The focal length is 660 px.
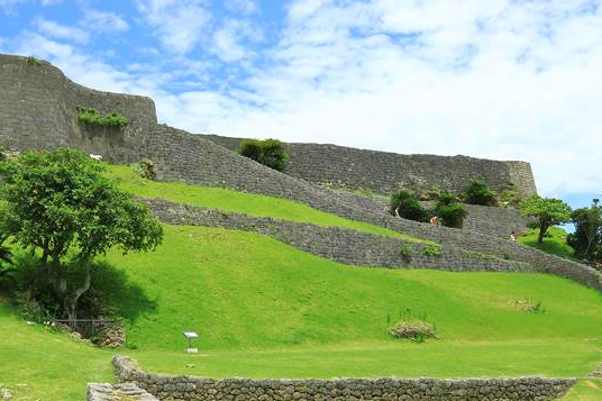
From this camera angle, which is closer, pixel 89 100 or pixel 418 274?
pixel 418 274

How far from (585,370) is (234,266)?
14.1 meters

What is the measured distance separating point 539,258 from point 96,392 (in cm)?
3377

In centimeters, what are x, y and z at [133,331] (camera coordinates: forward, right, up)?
(2137, -550, -430)

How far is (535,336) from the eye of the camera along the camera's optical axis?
2709cm

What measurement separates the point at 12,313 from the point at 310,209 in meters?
22.9

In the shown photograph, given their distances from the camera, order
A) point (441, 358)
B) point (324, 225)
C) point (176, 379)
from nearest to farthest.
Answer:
point (176, 379) < point (441, 358) < point (324, 225)

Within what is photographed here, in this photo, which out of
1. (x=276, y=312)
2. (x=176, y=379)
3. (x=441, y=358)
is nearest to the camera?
(x=176, y=379)

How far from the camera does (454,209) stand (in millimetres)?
50499

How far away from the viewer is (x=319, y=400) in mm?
15564

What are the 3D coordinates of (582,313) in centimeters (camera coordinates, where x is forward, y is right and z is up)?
(3048, 1288, -521)

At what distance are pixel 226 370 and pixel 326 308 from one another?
10220 millimetres

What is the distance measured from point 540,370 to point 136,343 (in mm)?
12336

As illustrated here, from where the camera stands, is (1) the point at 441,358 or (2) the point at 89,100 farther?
(2) the point at 89,100

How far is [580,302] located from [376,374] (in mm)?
19544

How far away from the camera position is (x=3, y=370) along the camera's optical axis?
15263 millimetres

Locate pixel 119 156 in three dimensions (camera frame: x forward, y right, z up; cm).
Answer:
(4040, -1108, 266)

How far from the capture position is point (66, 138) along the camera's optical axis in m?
37.4

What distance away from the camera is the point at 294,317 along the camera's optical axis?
2496 cm

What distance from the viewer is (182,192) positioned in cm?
3664

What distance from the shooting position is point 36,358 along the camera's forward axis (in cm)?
1619

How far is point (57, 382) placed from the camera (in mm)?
14945
